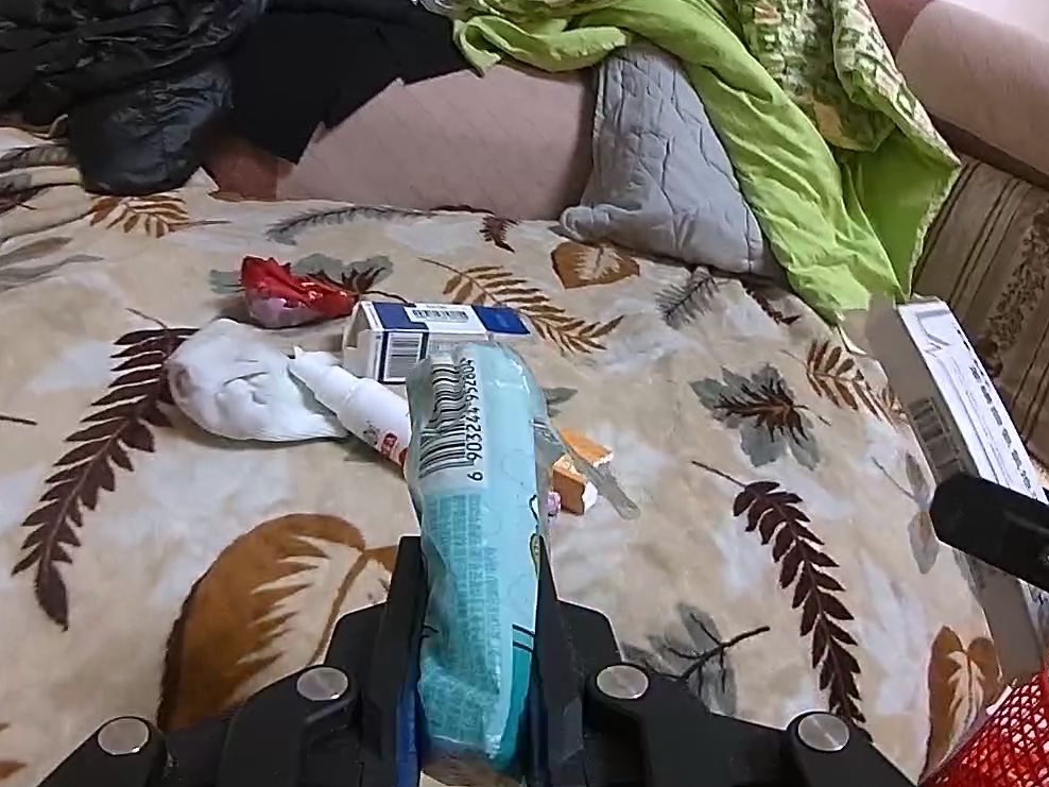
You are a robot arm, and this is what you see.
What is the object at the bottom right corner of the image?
It is an object covered in red mesh.
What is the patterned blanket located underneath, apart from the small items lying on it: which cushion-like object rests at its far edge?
A grey quilted pillow
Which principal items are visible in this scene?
Packages, boxes, a white bottle, a pillow, fabrics and a gripper
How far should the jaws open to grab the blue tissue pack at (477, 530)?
1.7 centimetres
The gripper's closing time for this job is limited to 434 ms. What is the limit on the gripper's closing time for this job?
434 ms
